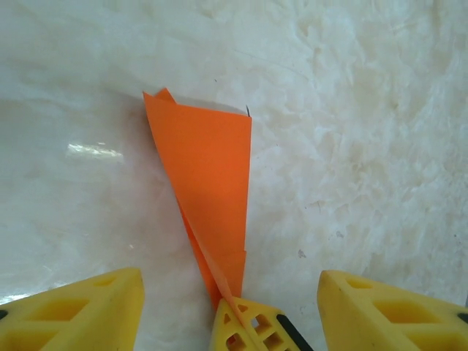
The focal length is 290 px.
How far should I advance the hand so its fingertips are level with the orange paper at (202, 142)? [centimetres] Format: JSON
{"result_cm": 10.4}

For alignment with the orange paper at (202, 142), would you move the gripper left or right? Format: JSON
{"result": "left"}

